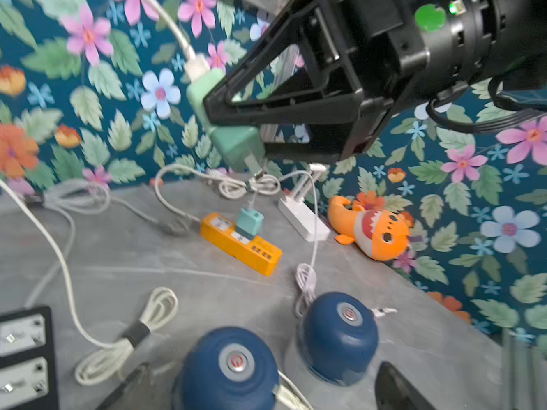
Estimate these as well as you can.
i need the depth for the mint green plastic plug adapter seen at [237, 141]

15.1 cm.

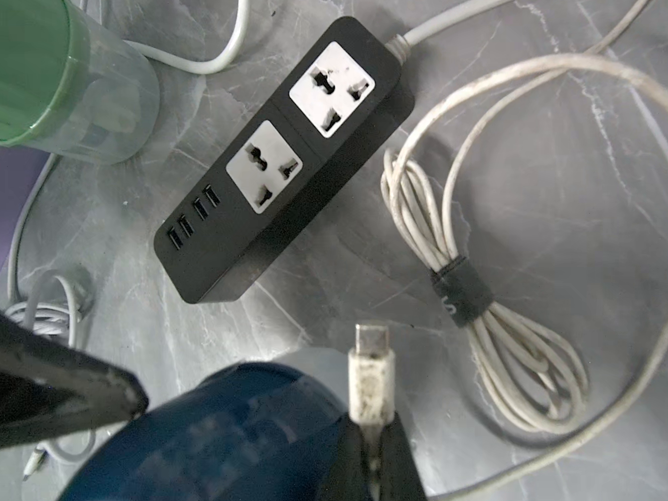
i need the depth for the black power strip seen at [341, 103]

16.4 cm.

